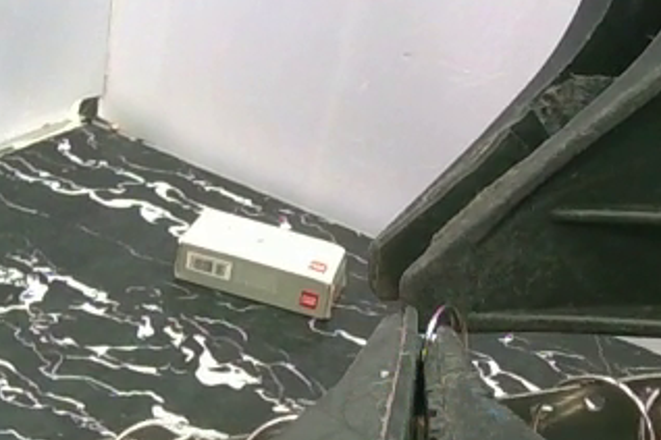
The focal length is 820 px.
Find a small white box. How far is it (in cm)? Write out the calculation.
Pixel: (244, 258)
Edges: (251, 300), (272, 226)
Span in pixels = √((272 - 251)² + (300 - 226)²) = 77 px
Physical span ≈ 5.9 cm
Depth = focal length × physical span / span in pixels = 820 × 5.9 / 77 = 62.8 cm
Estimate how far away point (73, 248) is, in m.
0.58
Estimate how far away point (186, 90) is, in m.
0.79
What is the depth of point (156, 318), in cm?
54.0
